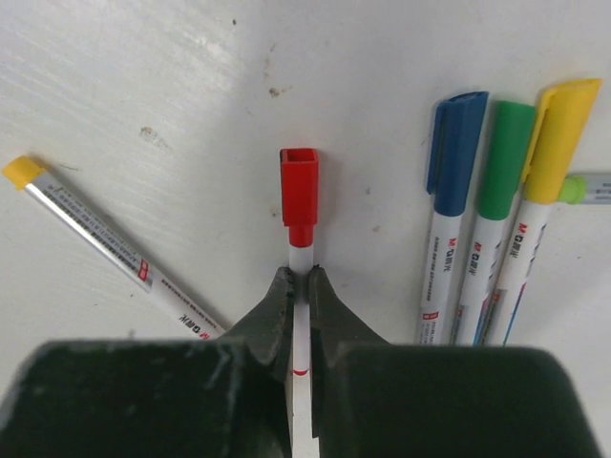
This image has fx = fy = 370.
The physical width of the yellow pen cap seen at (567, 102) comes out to 1.5 cm.
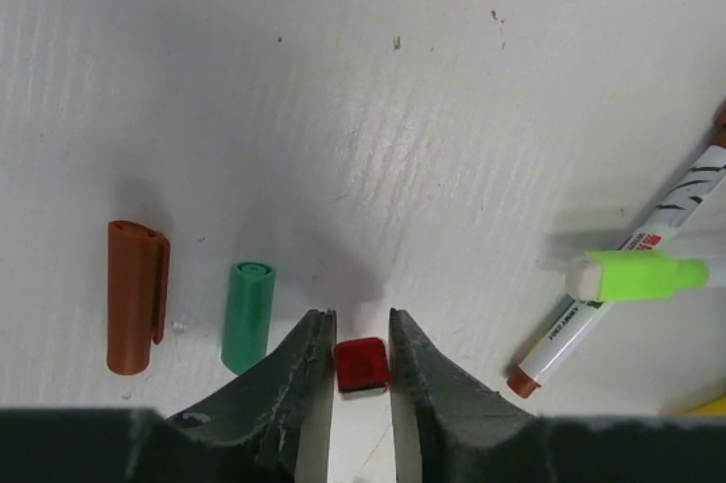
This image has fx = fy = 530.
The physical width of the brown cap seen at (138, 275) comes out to 1.4 cm.
